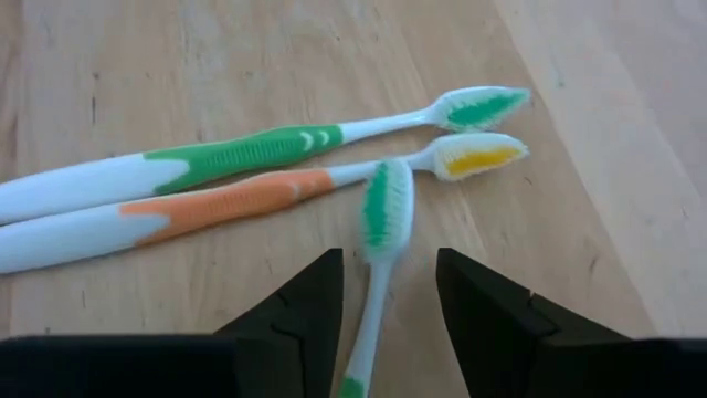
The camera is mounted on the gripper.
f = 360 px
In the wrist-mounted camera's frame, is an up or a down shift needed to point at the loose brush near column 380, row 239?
up
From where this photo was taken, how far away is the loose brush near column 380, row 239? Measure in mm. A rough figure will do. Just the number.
100
